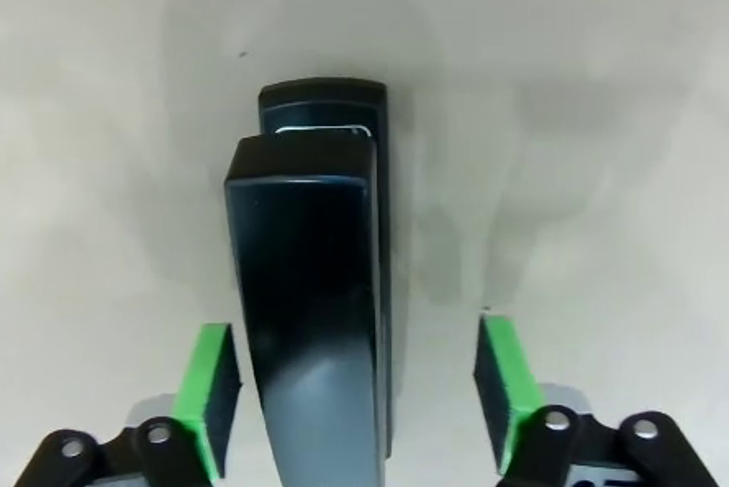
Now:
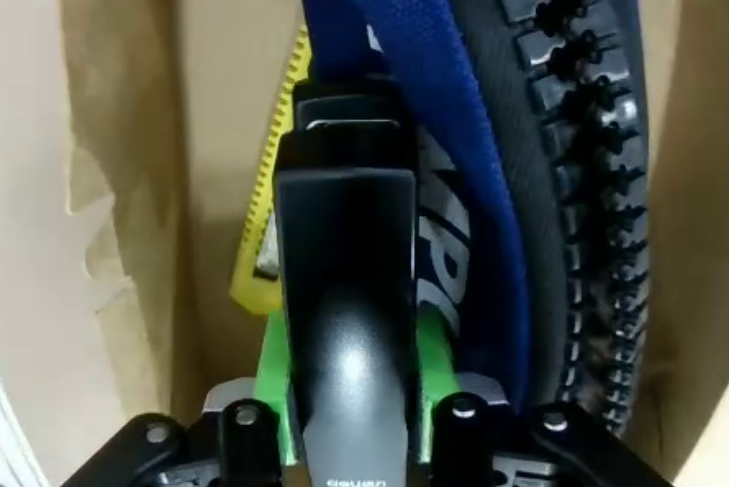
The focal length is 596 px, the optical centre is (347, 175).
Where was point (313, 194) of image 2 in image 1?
moved
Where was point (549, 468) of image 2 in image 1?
on the gripper
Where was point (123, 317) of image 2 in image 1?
out of view
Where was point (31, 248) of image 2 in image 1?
out of view
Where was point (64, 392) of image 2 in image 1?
out of view
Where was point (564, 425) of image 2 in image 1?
on the gripper
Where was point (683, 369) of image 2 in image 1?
out of view
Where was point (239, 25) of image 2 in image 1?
out of view
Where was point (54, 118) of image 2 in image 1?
out of view
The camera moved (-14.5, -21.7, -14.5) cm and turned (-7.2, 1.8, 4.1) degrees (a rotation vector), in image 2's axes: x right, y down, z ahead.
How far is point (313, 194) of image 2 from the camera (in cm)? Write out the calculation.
Match in image 1: it moved, so can't triangulate
Depth ≈ 10.8 cm
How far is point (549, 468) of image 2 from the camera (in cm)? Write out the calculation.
Match in image 1: it moves with the camera, so can't triangulate
Depth ≈ 9.0 cm
